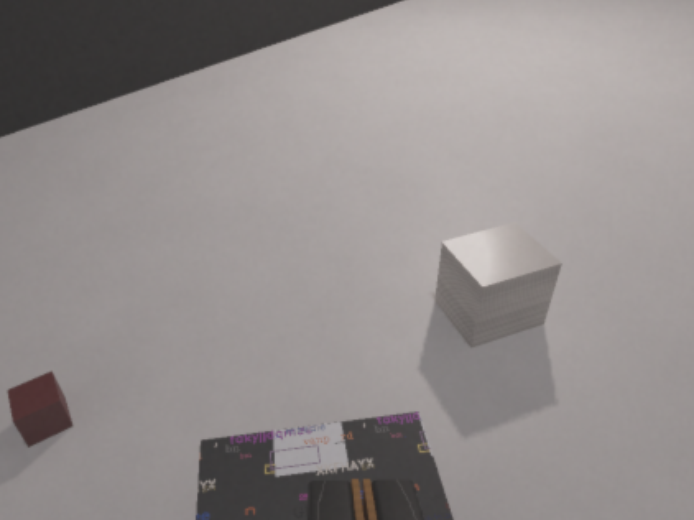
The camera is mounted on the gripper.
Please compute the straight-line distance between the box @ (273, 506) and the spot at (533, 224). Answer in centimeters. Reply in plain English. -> The direct distance between the box @ (273, 506) and the spot at (533, 224) works out to 29.0 centimeters.
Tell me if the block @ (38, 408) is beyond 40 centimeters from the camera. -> No
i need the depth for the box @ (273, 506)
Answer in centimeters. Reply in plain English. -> Seen from the camera, the box @ (273, 506) lies at a depth of 18.5 centimeters.
